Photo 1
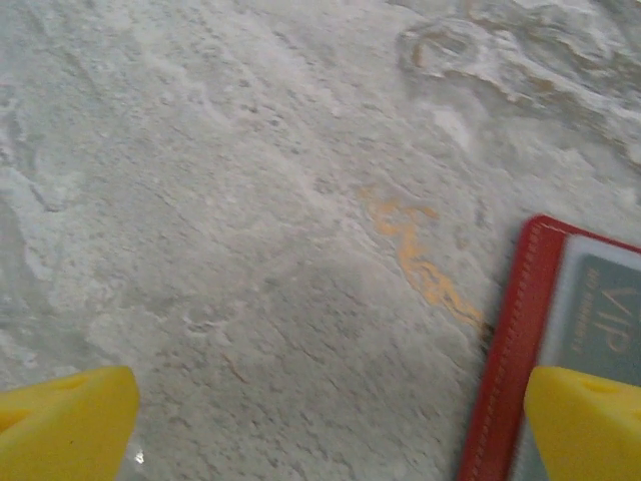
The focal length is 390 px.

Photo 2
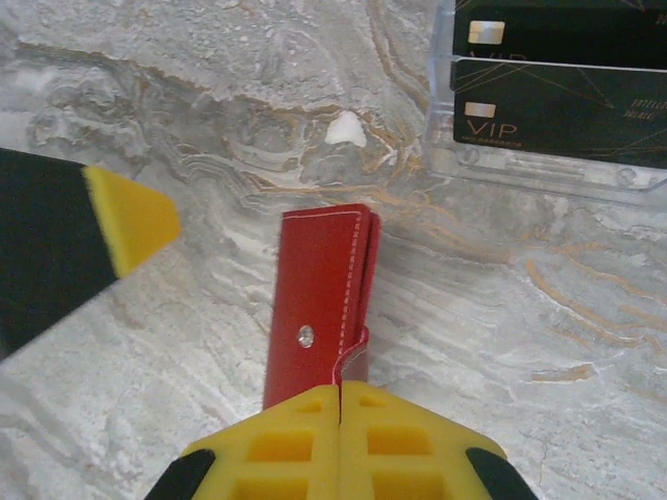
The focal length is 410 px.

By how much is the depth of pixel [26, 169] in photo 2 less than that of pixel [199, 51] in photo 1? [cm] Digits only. 2.6
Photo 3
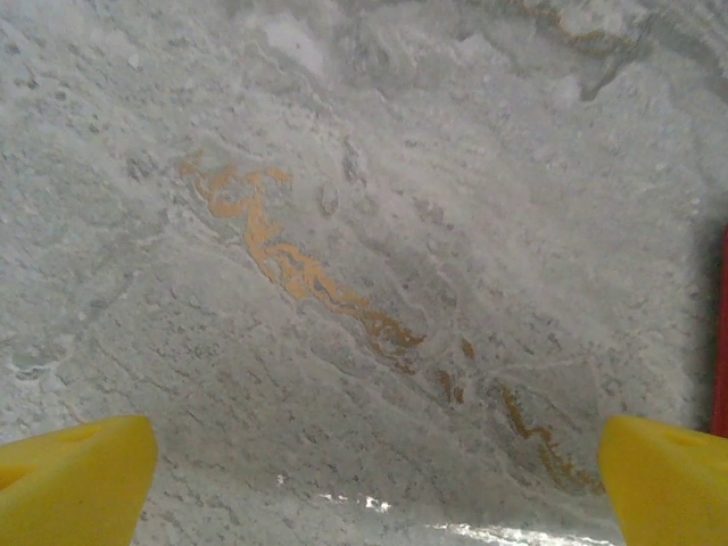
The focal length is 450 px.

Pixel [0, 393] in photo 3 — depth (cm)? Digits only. 11.4
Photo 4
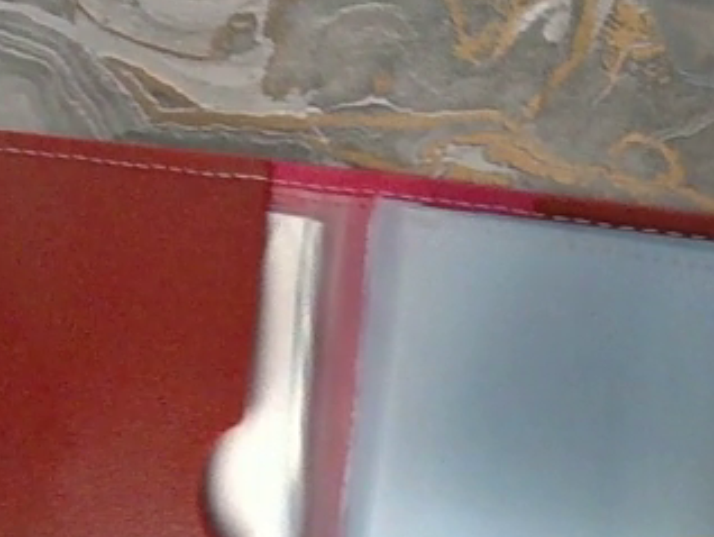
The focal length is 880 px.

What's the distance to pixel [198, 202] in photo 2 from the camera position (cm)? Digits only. 23.0
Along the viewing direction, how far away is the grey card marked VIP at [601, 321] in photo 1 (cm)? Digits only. 11.9
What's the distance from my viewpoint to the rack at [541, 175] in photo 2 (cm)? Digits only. 17.6
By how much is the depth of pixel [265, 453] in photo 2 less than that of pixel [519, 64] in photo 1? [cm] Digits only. 6.6
